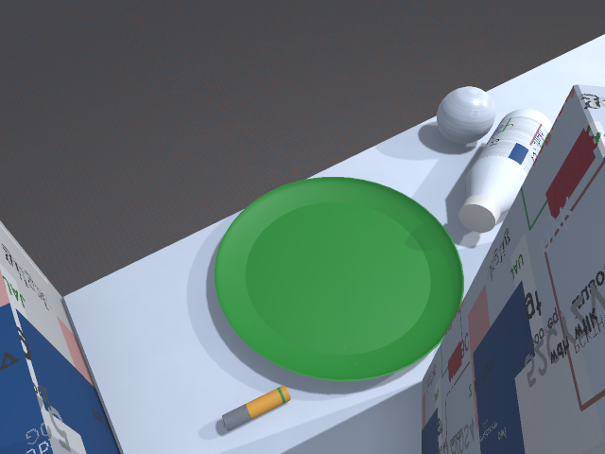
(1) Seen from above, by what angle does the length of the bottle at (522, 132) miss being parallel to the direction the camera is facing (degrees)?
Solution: 35
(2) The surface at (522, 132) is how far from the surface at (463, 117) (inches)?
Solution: 2.2
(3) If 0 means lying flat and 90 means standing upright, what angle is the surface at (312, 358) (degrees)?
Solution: 20
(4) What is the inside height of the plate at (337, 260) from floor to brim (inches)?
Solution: 0.4
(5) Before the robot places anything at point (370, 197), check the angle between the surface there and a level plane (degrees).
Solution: 22
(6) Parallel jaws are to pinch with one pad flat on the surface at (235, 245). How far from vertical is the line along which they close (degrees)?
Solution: 23
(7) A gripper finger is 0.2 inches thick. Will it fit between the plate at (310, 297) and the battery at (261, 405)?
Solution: yes
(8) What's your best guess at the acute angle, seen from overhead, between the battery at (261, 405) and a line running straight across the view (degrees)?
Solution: 26
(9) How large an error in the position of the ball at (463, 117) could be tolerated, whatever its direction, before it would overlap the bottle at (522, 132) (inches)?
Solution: 0.2
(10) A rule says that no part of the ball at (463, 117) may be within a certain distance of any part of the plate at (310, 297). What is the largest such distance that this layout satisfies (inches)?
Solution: 3.8
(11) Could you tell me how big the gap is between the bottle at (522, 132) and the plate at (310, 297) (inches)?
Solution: 0.6
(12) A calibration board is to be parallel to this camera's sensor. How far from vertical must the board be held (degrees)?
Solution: 49
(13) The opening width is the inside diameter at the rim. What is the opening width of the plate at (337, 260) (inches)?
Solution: 7.6
